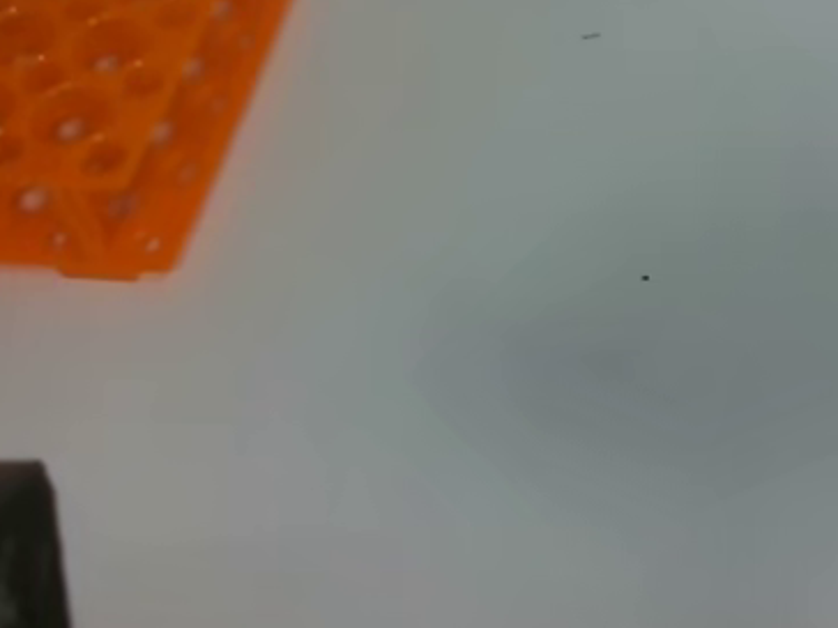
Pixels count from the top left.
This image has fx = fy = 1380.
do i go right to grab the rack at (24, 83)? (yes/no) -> no
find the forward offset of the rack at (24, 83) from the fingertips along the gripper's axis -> approx. 38 centimeters
